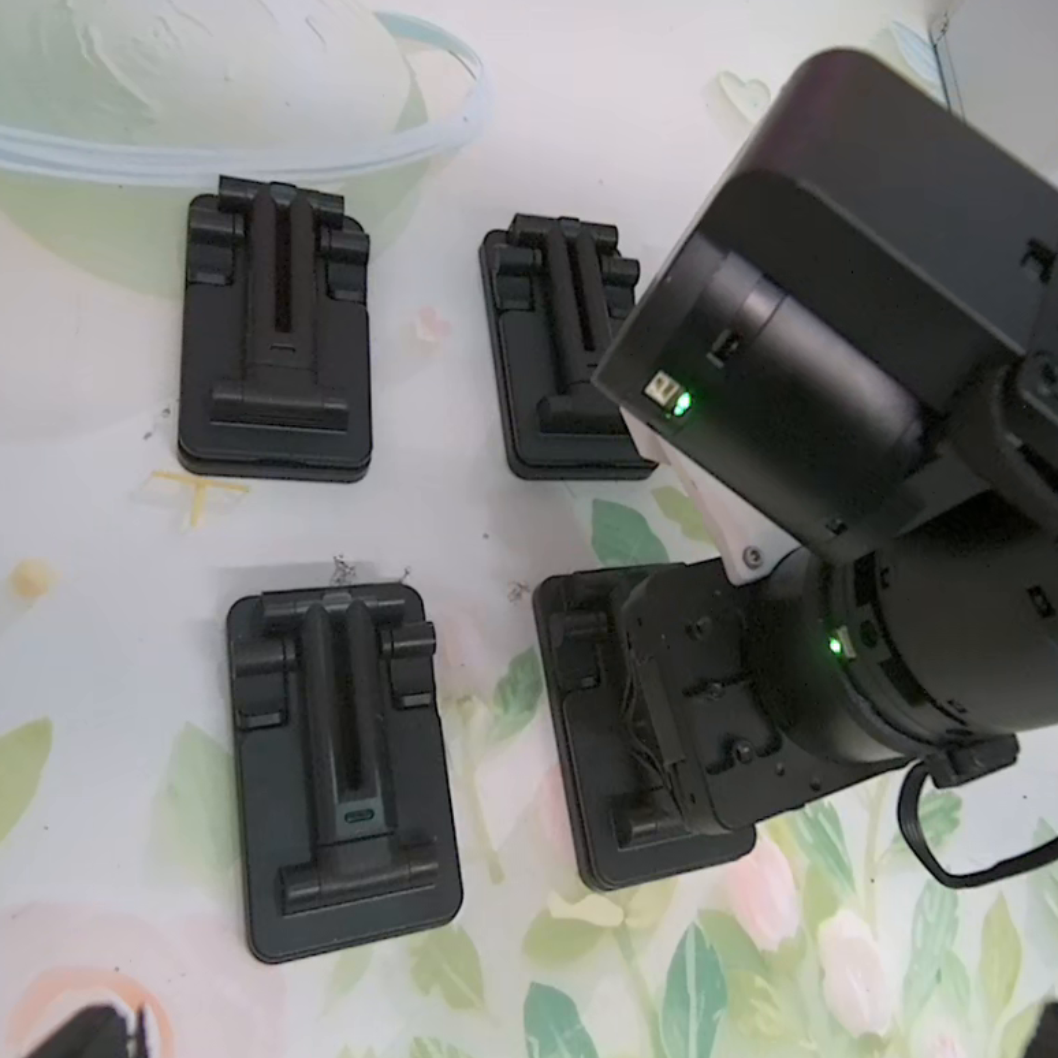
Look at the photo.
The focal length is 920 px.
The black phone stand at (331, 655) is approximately 6.7 centimetres in width.
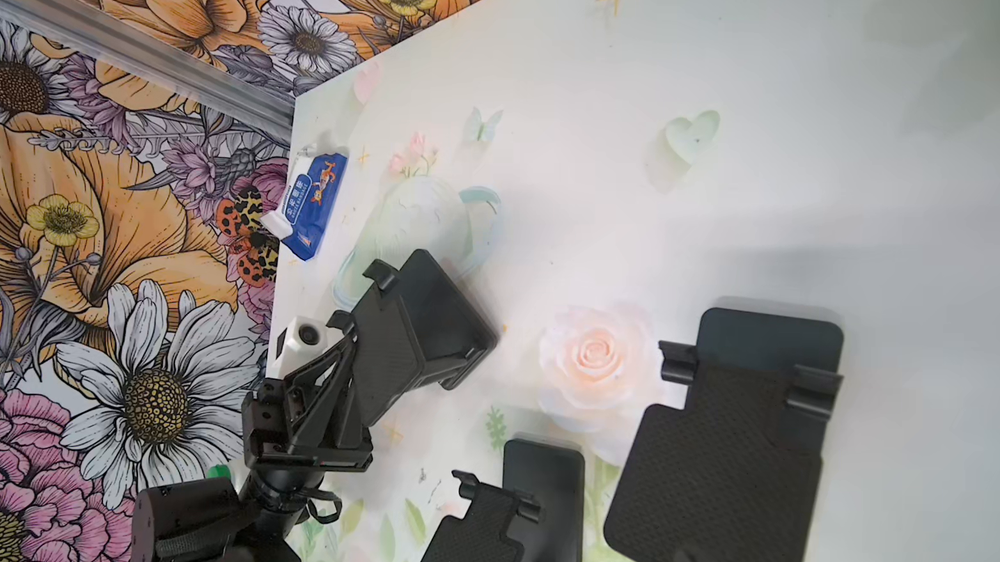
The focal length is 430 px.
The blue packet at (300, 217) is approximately 6.6 centimetres in width.
